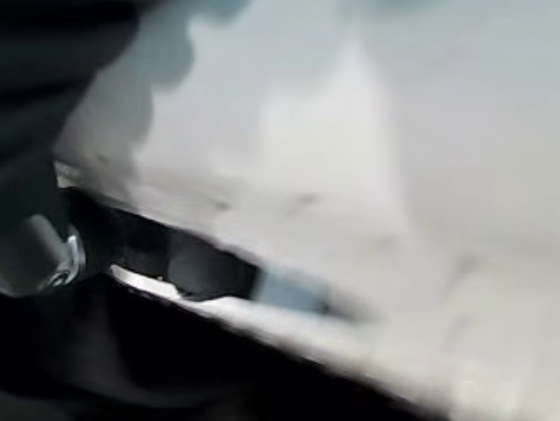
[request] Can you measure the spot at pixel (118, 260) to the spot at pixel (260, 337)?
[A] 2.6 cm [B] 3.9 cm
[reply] [B] 3.9 cm
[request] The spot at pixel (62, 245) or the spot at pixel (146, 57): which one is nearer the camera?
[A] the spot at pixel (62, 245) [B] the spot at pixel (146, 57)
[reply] [B] the spot at pixel (146, 57)
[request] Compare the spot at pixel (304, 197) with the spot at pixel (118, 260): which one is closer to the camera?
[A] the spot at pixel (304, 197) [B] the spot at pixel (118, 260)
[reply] [A] the spot at pixel (304, 197)
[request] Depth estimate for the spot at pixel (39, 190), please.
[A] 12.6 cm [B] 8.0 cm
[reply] [B] 8.0 cm
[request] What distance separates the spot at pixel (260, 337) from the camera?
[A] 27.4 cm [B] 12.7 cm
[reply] [B] 12.7 cm
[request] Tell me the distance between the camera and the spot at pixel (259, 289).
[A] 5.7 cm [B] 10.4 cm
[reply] [B] 10.4 cm
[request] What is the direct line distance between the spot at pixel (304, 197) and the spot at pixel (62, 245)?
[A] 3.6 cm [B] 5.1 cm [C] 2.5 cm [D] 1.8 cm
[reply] [B] 5.1 cm
